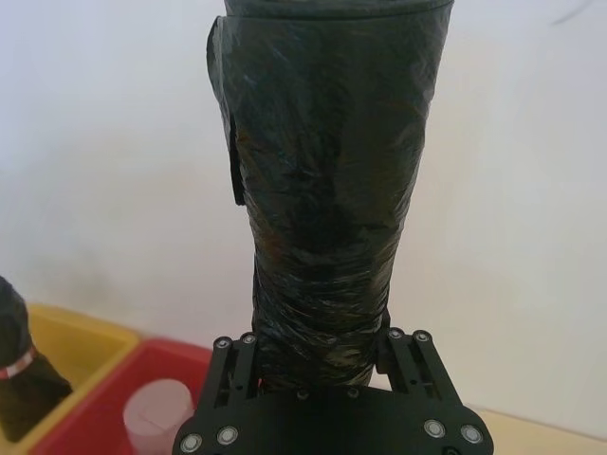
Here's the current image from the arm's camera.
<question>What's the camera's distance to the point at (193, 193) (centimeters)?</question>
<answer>Its depth is about 29.2 centimeters.</answer>
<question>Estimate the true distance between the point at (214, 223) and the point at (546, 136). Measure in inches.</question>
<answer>~9.0 inches</answer>
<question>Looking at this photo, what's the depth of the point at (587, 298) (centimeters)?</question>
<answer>About 23.0 centimeters from the camera.</answer>
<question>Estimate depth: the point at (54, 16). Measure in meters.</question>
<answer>Roughly 0.265 meters from the viewpoint.</answer>
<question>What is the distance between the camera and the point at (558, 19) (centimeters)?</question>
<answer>17.4 centimeters or so.</answer>
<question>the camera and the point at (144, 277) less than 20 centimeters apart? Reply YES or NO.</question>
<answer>NO</answer>
